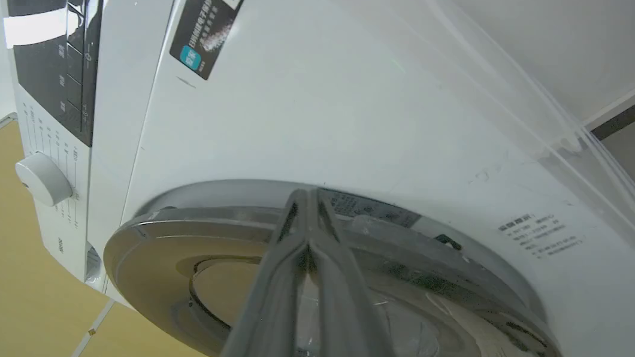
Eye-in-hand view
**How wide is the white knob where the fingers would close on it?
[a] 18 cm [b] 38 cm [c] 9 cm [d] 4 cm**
d

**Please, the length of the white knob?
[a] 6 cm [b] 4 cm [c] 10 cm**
a

